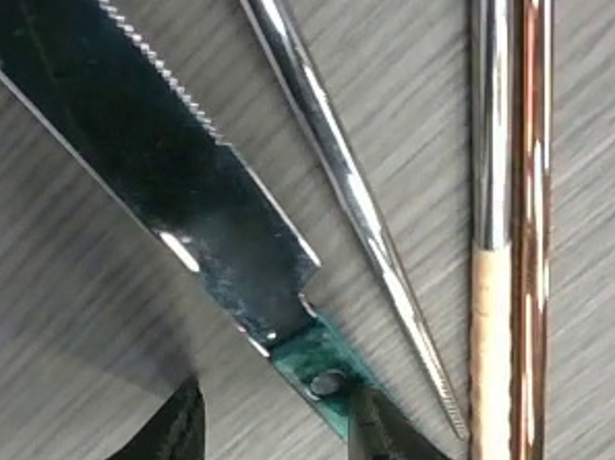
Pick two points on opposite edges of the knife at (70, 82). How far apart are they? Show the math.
Real size ≈ 1.8 cm
Opposite edges: (35, 116), (131, 25)
Size in the image = √((131 − 35)² + (116 − 25)²) = 132 px
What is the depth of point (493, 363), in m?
0.16
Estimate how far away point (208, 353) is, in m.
0.14
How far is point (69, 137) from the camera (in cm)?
11.0
